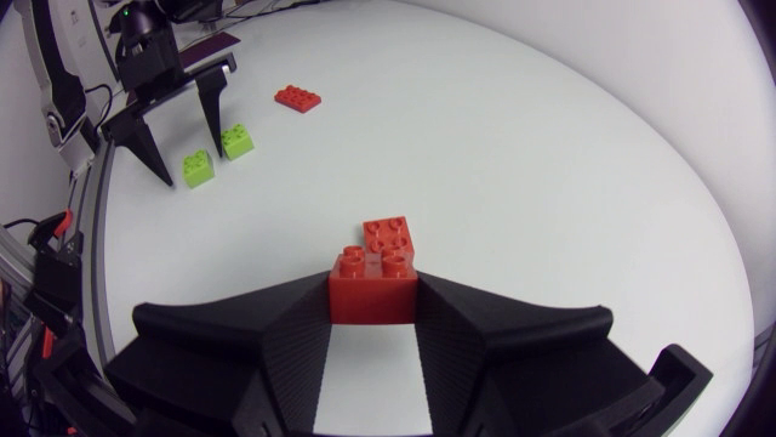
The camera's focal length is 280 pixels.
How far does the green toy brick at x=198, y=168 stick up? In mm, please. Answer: 23
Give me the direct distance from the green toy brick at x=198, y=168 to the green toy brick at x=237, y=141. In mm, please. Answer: 51
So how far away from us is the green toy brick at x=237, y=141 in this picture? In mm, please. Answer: 263
